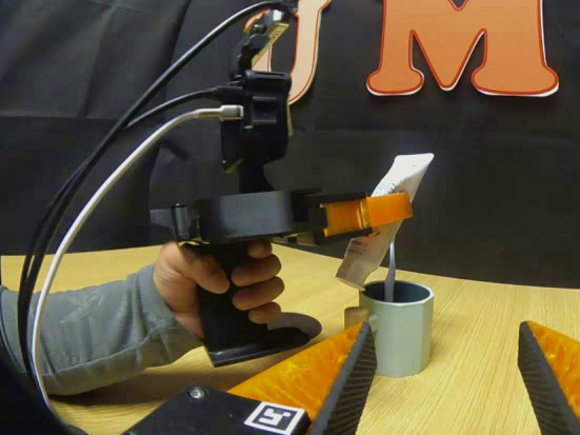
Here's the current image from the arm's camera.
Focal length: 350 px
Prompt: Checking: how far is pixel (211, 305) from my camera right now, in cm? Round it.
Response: The camera is separated from pixel (211, 305) by 24 cm.

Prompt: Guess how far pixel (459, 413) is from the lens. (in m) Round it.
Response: Along the camera's viewing axis, pixel (459, 413) is 0.21 m out.

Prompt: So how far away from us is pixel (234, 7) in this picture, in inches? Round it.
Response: The camera sees pixel (234, 7) at a depth of 31 in.

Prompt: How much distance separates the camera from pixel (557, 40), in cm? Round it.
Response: Looking through the camera, pixel (557, 40) is about 33 cm away.

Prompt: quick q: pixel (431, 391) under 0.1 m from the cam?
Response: no

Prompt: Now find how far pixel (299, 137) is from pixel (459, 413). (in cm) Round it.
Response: Going straight from pixel (459, 413) to pixel (299, 137) covers 65 cm.

